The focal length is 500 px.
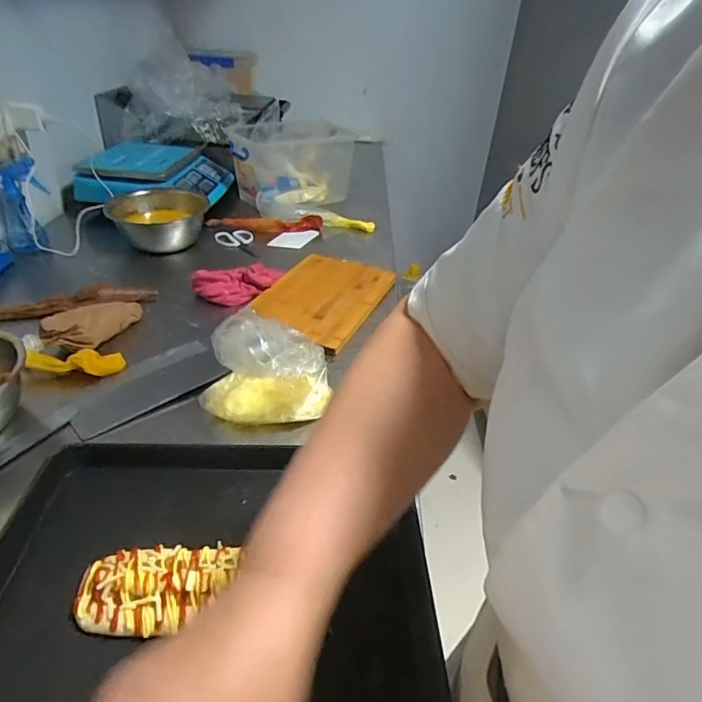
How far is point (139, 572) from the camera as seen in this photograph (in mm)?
443

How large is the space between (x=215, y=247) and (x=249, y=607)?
97.9cm

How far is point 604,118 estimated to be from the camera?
20.5cm

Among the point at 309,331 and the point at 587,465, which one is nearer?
the point at 587,465

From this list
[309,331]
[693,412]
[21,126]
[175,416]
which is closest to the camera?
[693,412]

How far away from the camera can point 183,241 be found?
42.31 inches

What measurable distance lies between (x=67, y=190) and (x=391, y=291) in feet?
2.770

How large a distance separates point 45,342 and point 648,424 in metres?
0.758

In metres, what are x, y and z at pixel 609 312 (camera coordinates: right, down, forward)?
(0.097, -0.014, 0.185)

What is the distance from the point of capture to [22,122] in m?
0.971

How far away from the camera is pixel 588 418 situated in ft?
0.592

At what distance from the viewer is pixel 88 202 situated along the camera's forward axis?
1.245 meters

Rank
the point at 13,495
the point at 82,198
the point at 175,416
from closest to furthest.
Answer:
the point at 13,495, the point at 175,416, the point at 82,198

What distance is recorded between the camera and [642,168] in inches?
7.01

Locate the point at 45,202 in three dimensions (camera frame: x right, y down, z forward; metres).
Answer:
(-0.765, -0.373, 1.245)

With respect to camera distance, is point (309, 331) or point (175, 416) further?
point (309, 331)

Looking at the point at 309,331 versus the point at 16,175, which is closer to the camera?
the point at 309,331

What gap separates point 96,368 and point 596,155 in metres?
0.672

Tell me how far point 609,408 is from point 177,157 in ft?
4.919

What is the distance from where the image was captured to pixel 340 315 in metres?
0.868

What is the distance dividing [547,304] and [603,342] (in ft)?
0.115

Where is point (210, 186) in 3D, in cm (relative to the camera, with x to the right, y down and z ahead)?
(-39.6, -46.2, 139.5)

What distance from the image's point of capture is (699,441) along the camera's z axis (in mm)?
143
